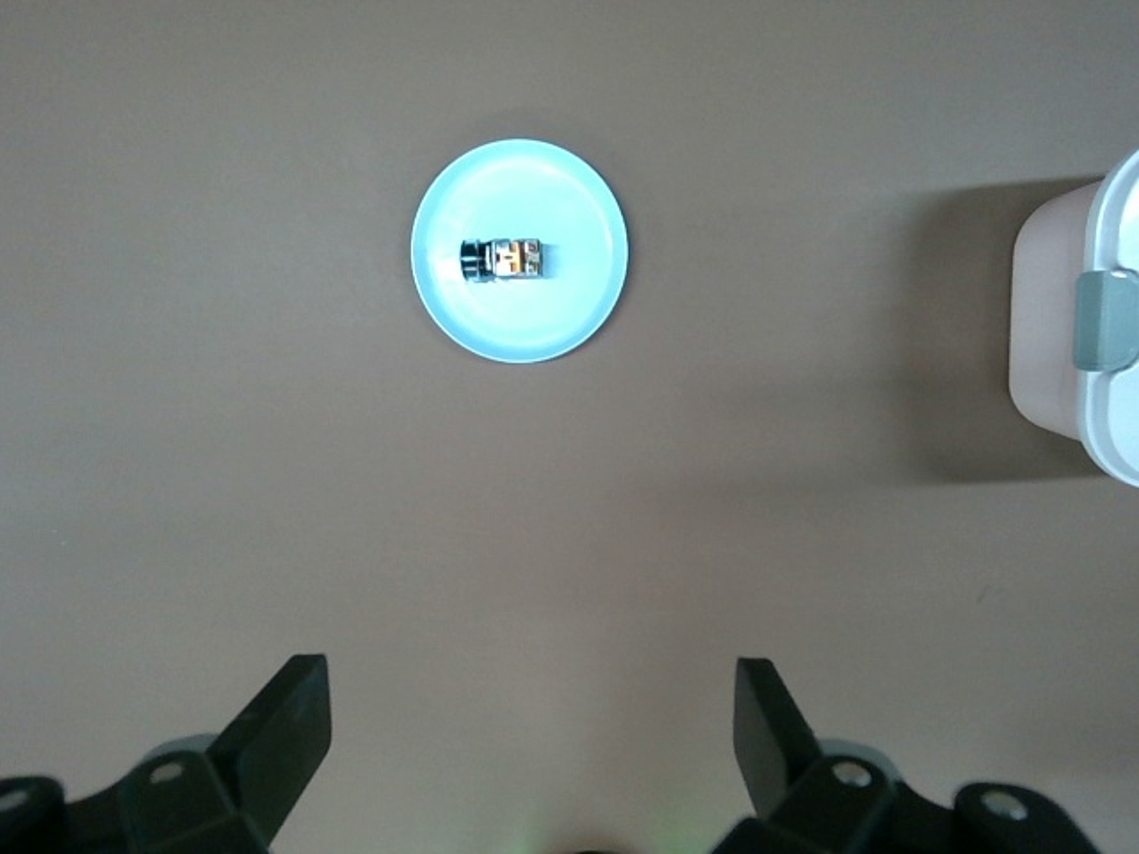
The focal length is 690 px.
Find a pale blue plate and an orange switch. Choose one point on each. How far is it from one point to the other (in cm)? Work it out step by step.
Pale blue plate: pixel (579, 196), depth ≈ 58.4 cm
Orange switch: pixel (508, 260), depth ≈ 58.2 cm
Difference in the image plane ≈ 8.2 cm
Depth difference = 58.4 − 58.2 = 0.2 cm
Total distance = √(difference in the image plane² + depth difference²) = √(8.2² + 0.2²) = 8.2 cm
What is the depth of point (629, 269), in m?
0.60
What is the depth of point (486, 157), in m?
0.58
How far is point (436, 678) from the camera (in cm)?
67.4
